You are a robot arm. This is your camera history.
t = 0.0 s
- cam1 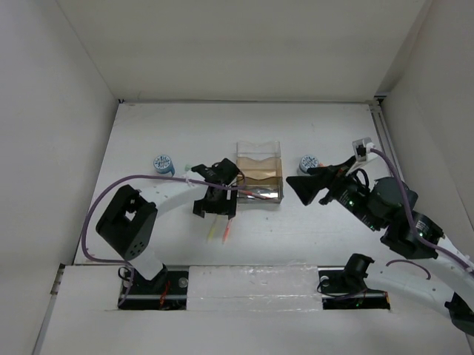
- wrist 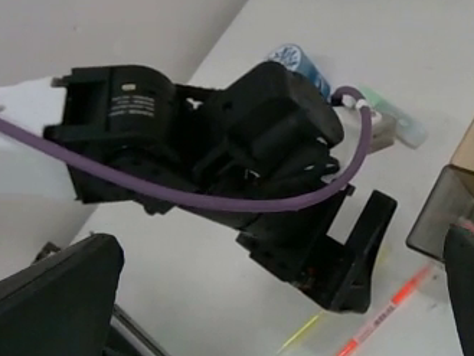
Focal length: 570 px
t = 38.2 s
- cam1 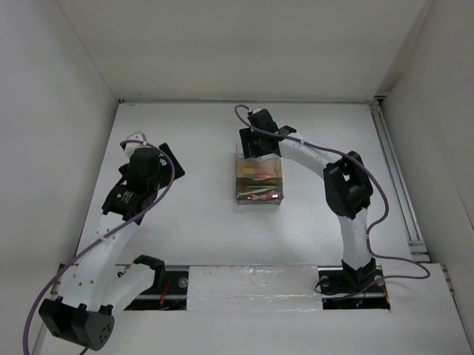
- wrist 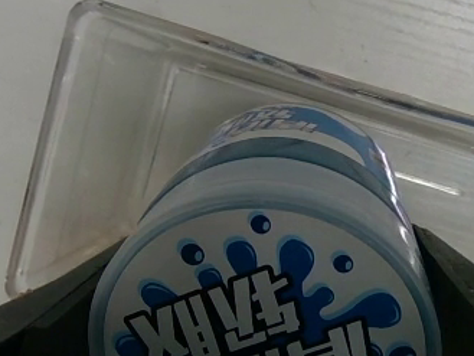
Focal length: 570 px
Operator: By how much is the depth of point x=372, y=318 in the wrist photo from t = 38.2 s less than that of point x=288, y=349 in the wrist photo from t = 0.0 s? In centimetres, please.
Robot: 45.4 centimeters
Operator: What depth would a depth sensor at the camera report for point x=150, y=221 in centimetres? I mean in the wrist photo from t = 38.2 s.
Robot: ~9.6 centimeters
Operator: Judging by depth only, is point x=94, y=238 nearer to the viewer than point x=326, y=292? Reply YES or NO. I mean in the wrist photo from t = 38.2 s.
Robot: NO
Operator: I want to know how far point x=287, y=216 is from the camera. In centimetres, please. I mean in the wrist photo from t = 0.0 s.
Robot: ~38.8 centimeters
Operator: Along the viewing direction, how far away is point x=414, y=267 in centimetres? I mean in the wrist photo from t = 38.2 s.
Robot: ~9.3 centimeters
